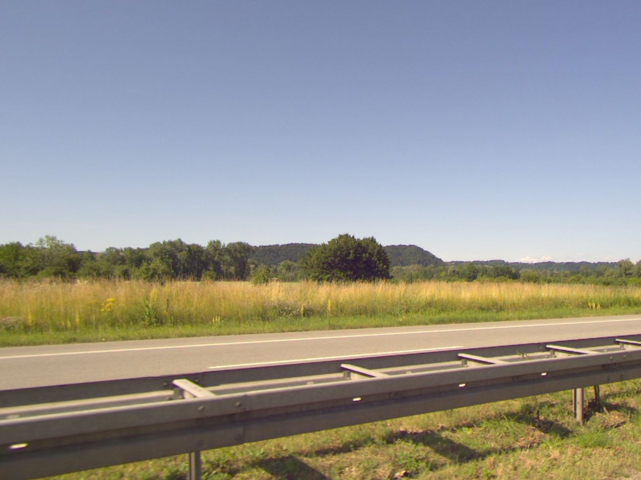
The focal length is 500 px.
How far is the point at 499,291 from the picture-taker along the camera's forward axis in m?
28.0

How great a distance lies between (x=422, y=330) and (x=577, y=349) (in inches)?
365

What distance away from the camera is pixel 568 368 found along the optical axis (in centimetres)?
450

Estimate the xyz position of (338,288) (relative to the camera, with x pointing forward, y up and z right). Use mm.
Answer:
(23888, -2291, 864)

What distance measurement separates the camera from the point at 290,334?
1342cm

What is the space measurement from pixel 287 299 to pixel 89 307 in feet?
25.2

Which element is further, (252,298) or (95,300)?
(252,298)

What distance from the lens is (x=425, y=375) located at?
11.9ft

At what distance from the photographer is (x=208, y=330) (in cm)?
1496

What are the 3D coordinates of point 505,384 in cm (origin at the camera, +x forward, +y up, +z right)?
(403, -116, 154)

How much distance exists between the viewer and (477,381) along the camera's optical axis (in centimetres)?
396

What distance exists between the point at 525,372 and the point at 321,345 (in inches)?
271

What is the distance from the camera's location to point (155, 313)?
18.5m

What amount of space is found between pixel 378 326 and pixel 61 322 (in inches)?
417

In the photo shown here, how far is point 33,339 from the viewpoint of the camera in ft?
41.4

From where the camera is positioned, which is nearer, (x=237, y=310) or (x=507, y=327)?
(x=507, y=327)

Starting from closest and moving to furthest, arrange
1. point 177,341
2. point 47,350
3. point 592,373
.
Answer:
point 592,373
point 47,350
point 177,341

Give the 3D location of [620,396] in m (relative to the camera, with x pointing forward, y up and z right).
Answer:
(5.46, -1.72, 3.42)

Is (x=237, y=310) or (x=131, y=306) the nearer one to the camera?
(x=131, y=306)

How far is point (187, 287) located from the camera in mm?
21275

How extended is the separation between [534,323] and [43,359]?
567 inches

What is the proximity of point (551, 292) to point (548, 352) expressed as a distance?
27.6 metres

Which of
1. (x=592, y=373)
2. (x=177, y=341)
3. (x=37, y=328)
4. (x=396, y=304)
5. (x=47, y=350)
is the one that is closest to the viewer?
(x=592, y=373)
